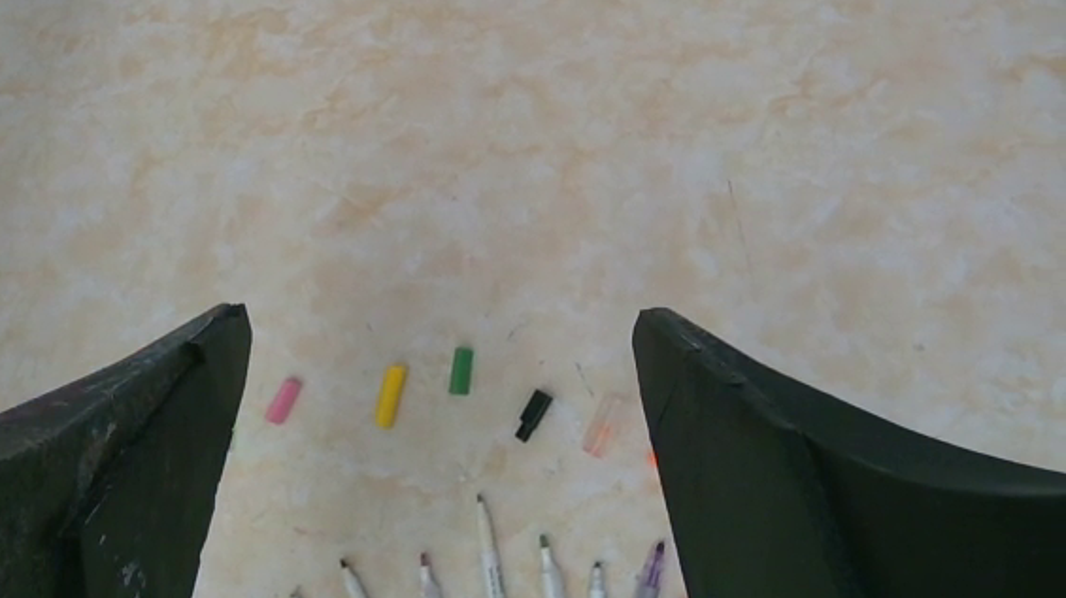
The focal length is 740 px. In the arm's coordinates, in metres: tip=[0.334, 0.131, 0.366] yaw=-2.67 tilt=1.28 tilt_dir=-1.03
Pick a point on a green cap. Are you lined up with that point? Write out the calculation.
Green cap: pixel (459, 376)
Where the gripper would land, going straight down: (570, 461)
Error right in the picture ≈ -0.070 m
Error up in the picture ≈ 0.055 m
Picture right, in the arm's axes = (cos(yaw), sin(yaw)) = (cos(-2.67), sin(-2.67)) = (-0.891, -0.454)
Picture up, in the arm's axes = (-sin(yaw), cos(yaw)) = (0.454, -0.891)
Move = error right · picture right + error up · picture up = -0.070 · (-0.891, -0.454) + 0.055 · (0.454, -0.891) = (0.087, -0.017) m
New position = tip + move = (0.334, 0.131) + (0.087, -0.017) = (0.421, 0.114) m
Distance to move = √(0.087² + (-0.017)²) = 0.089 m
Lined up (within 0.02 m)? 0.089 ≥ 0.02, so no
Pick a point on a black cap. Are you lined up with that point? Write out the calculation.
Black cap: pixel (540, 400)
Where the gripper would land, going straight down: (570, 461)
Error right in the picture ≈ -0.016 m
Error up in the picture ≈ 0.036 m
Picture right, in the arm's axes = (cos(yaw), sin(yaw)) = (cos(-2.67), sin(-2.67)) = (-0.891, -0.454)
Picture up, in the arm's axes = (-sin(yaw), cos(yaw)) = (0.454, -0.891)
Move = error right · picture right + error up · picture up = -0.016 · (-0.891, -0.454) + 0.036 · (0.454, -0.891) = (0.031, -0.025) m
New position = tip + move = (0.334, 0.131) + (0.031, -0.025) = (0.365, 0.106) m
Distance to move = √(0.031² + (-0.025)²) = 0.040 m
Lined up (within 0.02 m)? 0.040 ≥ 0.02, so no
